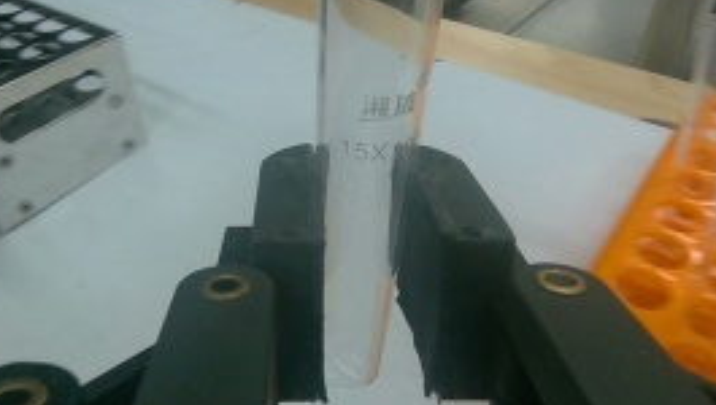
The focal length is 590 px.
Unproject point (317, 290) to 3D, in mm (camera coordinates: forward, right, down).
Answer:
(78, -6, 12)

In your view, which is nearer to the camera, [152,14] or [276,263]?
[276,263]

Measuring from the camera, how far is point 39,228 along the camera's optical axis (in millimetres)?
301

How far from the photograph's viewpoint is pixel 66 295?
0.878ft

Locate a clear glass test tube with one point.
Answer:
(379, 82)

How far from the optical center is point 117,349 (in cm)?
24.6

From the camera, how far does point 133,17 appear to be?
1.613 feet

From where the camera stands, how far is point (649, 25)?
1.501 meters

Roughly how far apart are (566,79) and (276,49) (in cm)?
21.8

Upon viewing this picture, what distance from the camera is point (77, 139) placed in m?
0.313

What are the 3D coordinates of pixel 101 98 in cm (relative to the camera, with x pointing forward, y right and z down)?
(31.7, -14.3, -5.8)

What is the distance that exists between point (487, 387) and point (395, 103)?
43mm

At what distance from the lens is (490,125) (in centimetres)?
37.2

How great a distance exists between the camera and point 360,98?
80 mm

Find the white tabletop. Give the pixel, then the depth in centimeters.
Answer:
[14, 284], 27.2 centimeters

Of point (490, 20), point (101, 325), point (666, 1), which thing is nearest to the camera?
point (101, 325)

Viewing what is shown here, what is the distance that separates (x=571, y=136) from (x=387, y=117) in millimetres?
307

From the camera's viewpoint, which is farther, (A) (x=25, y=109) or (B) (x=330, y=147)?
(A) (x=25, y=109)

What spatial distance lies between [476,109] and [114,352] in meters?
0.261
